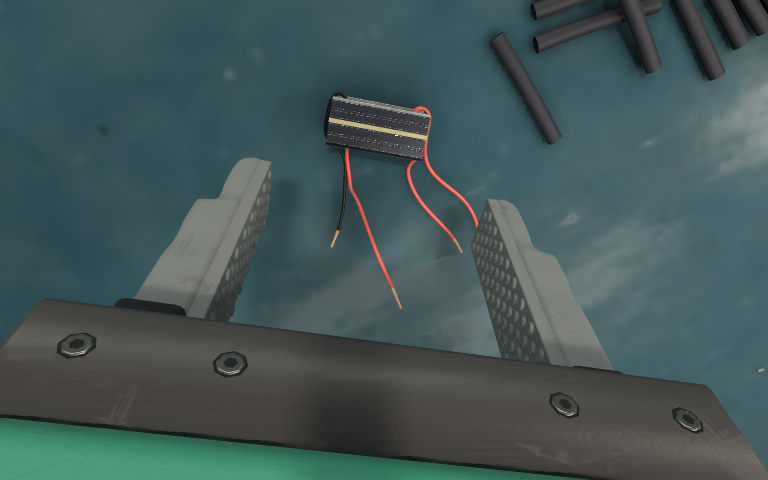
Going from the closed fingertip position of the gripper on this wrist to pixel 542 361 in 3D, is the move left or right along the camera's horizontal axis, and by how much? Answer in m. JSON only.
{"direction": "right", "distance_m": 0.037}

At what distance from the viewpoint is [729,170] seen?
0.823 ft

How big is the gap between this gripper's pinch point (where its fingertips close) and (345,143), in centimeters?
5.6

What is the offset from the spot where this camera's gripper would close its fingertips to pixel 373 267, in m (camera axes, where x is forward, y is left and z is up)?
(0.092, 0.003, -0.026)

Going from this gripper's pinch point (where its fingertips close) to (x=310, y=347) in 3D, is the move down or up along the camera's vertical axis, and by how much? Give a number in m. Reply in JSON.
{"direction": "down", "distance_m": 0.028}

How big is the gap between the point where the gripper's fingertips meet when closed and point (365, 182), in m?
0.079

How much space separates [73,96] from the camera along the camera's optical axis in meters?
0.221

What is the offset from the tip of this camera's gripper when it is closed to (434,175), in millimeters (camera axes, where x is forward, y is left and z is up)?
(67, -26, 19)

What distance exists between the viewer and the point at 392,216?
248mm

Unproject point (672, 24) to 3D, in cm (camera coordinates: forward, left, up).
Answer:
(22.6, -13.2, 9.9)

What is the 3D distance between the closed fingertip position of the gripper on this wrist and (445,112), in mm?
90

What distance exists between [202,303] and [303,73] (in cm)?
15.4

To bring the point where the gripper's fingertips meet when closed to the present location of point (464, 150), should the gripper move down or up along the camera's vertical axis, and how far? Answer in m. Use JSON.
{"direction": "up", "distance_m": 0.032}

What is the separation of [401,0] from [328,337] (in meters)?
0.184

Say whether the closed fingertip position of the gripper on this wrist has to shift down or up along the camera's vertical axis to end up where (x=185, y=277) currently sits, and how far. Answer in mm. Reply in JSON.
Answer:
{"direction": "down", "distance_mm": 19}

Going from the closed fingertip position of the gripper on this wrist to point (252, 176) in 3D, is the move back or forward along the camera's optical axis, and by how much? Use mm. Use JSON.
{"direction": "back", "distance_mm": 21}

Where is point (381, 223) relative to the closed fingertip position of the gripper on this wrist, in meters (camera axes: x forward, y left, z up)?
(0.084, -0.001, -0.003)

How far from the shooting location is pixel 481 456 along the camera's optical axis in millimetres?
66

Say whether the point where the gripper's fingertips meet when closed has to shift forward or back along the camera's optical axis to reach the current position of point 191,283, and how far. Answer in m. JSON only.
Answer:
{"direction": "back", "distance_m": 0.064}

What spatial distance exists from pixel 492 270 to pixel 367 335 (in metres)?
0.137
